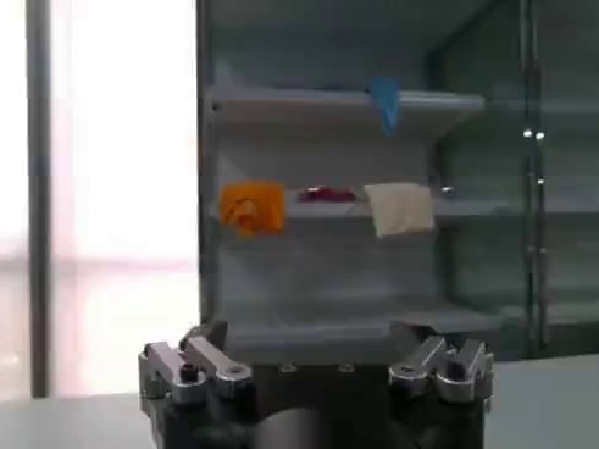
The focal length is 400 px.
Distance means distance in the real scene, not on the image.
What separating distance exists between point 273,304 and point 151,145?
0.84 meters

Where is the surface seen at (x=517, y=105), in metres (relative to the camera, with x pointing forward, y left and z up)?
(1.339, -0.714, 0.389)

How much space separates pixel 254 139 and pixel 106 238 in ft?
2.41

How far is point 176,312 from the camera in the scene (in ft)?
5.42

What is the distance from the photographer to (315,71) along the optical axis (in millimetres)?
1674

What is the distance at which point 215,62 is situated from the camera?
161.0 centimetres

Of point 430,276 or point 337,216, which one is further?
point 430,276

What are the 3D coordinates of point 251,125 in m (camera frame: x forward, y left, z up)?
(1.476, 0.175, 0.364)

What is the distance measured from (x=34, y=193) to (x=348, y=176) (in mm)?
1276

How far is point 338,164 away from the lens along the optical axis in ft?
5.33

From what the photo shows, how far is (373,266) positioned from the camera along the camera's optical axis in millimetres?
1590

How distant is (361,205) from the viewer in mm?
1217

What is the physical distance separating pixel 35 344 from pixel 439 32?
207.8cm

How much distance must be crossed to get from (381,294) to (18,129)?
63.75 inches

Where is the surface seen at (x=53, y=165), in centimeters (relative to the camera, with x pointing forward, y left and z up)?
(162.0, 101.7, 24.4)

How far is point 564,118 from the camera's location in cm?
149.8

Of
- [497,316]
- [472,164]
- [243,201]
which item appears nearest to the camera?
[243,201]

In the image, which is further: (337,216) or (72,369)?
(72,369)

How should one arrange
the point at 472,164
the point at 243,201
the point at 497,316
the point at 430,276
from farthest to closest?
the point at 430,276 > the point at 472,164 > the point at 497,316 > the point at 243,201

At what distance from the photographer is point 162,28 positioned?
66.50 inches

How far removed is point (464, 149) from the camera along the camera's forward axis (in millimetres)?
1514

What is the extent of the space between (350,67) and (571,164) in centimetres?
102.5
